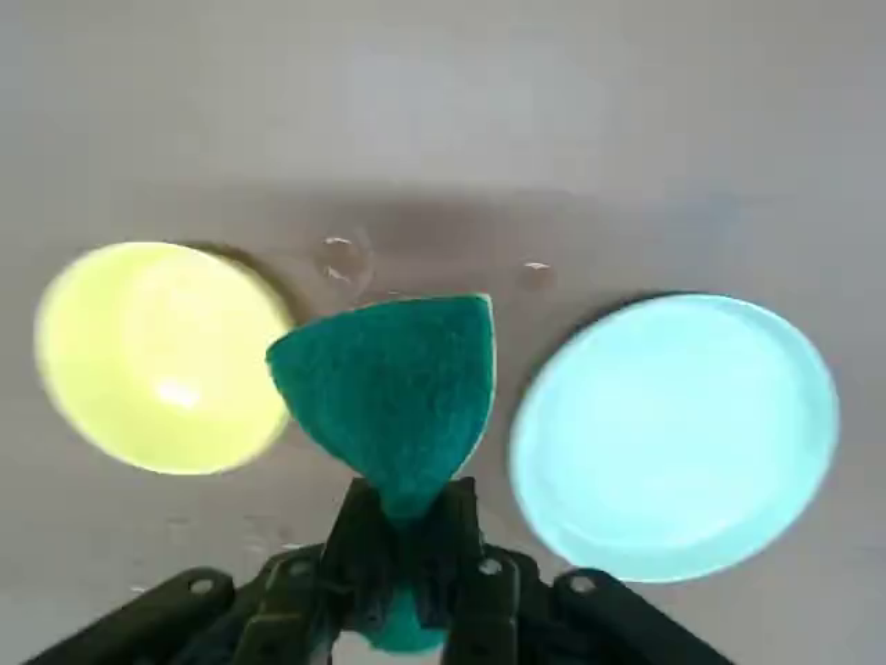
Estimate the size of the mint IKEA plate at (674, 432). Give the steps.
Physical size: about 18.5 cm
Edges: (523, 513), (824, 363)
Size in the image = sqrt((824 - 523)^2 + (513 - 363)^2) = 336 px
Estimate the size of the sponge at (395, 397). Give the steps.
Physical size: about 5.1 cm
Edges: (372, 307), (426, 512)
Size in the image = sqrt((426 - 372)^2 + (512 - 307)^2) = 212 px
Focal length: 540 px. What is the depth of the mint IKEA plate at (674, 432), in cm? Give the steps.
Depth = focal length * physical size / size in the image = 540 * 18.5 / 336 = 29.7 cm
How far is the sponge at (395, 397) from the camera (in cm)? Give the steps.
Depth = focal length * physical size / size in the image = 540 * 5.1 / 212 = 13.0 cm
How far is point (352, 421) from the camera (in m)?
0.13
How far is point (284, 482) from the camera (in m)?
0.33
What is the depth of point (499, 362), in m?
0.30
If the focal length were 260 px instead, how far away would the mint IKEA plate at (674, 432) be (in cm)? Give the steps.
Depth = focal length * physical size / size in the image = 260 * 18.5 / 336 = 14.3 cm
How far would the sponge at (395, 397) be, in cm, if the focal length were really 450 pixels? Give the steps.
Depth = focal length * physical size / size in the image = 450 * 5.1 / 212 = 10.8 cm
